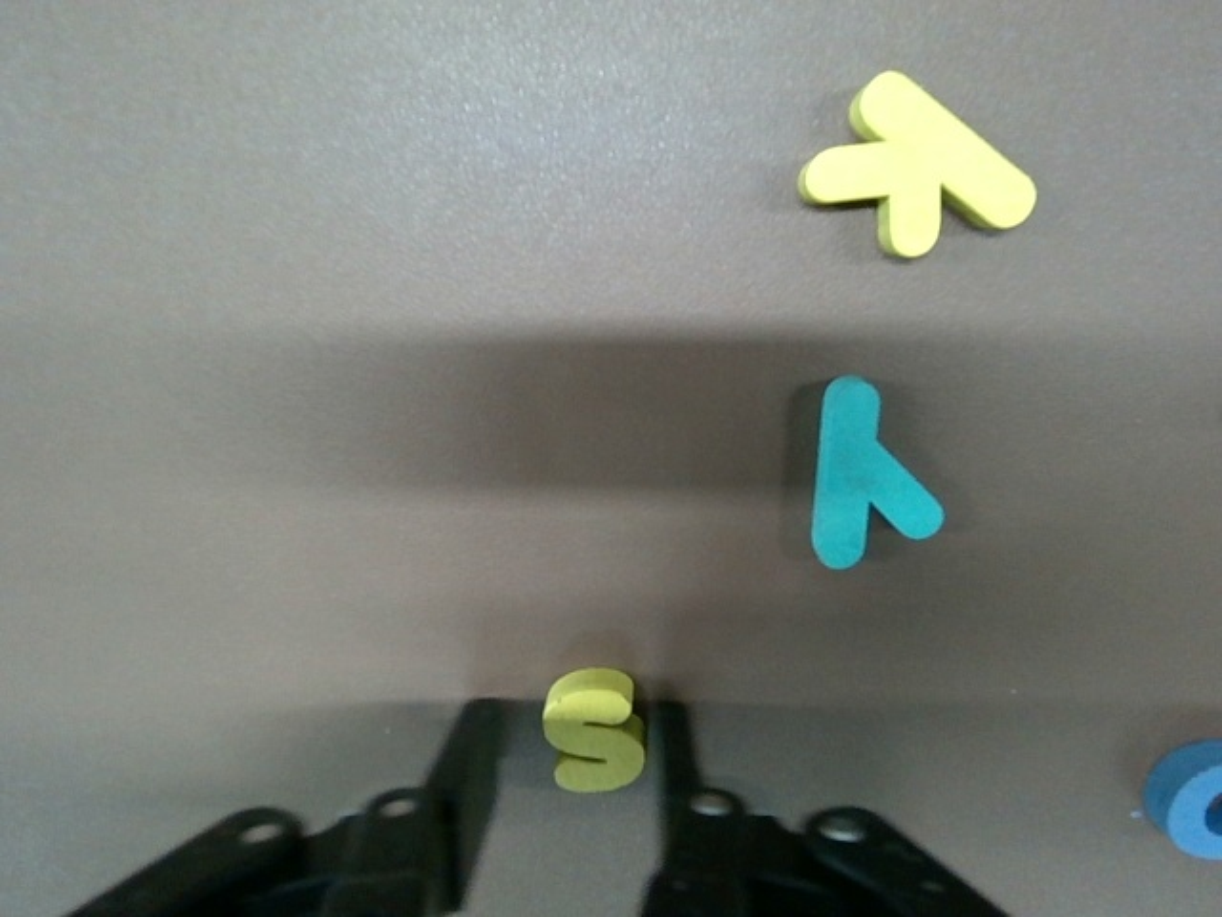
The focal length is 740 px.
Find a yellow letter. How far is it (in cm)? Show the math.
Location: (592, 725)
Opposite edges: (548, 741), (639, 719)
Apparent size = √((639 − 548)² + (741 − 719)²) = 94 px
Real size ≈ 1.9 cm
Depth = focal length × real size / apparent size = 740 × 1.9 / 94 = 15.0 cm
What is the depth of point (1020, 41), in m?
0.116
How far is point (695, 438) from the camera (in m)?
0.135
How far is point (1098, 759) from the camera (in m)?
0.152
